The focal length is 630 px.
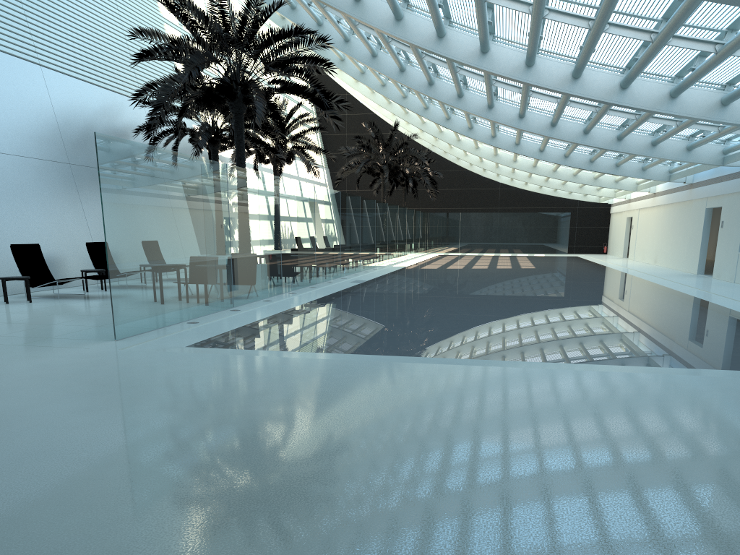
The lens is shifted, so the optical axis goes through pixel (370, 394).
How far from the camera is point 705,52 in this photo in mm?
10650

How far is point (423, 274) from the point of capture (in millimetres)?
22319

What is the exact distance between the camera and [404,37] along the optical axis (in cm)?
1306

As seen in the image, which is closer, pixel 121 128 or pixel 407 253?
pixel 121 128

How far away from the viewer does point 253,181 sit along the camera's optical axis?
12.9 meters

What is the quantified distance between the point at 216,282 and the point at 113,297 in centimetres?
317

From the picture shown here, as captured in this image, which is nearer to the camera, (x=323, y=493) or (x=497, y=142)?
(x=323, y=493)

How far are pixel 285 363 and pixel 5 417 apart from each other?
9.64ft

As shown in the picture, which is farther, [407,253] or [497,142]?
[407,253]

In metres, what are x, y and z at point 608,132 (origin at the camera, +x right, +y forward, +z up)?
(6.85, 18.13, 7.54)

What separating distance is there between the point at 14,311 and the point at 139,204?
446cm

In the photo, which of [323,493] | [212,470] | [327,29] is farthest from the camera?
[327,29]

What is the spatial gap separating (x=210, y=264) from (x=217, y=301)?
2.31 ft

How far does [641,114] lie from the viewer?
15.2 meters

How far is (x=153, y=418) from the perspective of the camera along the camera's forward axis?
16.5ft

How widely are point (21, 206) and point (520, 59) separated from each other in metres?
12.0

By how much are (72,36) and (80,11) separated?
1.20m

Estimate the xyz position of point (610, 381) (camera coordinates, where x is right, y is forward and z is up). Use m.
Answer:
(2.42, 6.33, 0.13)

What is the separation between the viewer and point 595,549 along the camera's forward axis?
2.99 metres

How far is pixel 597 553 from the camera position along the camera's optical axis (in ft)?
9.71

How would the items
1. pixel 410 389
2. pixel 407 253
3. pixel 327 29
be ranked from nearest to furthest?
pixel 410 389, pixel 327 29, pixel 407 253

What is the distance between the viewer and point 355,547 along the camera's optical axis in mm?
3004

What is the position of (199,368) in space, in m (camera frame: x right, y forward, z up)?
(-1.87, 6.89, 0.29)
